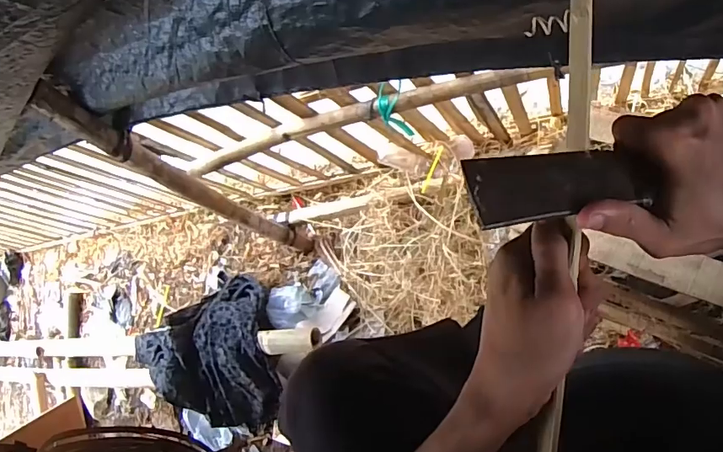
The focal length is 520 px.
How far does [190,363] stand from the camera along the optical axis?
4.713 feet

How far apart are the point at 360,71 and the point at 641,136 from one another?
588 millimetres

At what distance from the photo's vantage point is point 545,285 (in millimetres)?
245

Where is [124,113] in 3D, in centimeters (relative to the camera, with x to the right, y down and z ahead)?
(-49.2, -20.3, 94.8)

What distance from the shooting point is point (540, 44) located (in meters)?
0.639

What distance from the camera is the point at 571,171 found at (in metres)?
0.242

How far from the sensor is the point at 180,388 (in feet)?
4.723

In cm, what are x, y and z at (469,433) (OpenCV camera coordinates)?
(5.2, 11.3, 26.1)

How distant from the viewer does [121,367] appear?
6.178ft

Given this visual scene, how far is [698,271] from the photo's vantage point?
75.4cm

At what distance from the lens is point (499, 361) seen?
0.821 ft

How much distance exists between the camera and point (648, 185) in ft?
0.787

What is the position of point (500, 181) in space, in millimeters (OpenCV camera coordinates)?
(64, -20, 234)
